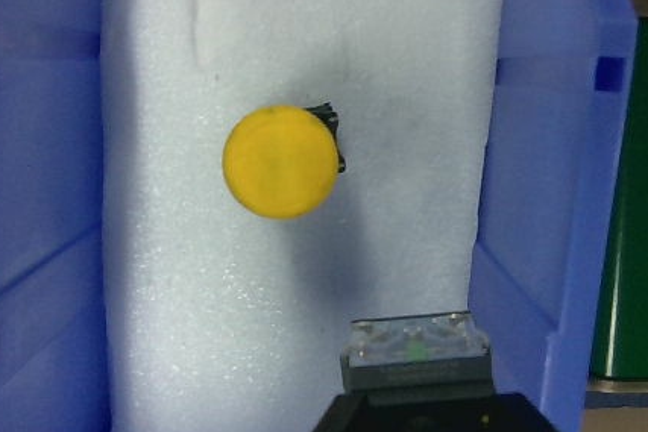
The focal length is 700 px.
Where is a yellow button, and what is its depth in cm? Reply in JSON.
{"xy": [281, 156], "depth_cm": 23.1}
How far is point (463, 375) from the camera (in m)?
0.159
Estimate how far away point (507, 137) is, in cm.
28.6
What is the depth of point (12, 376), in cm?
23.7
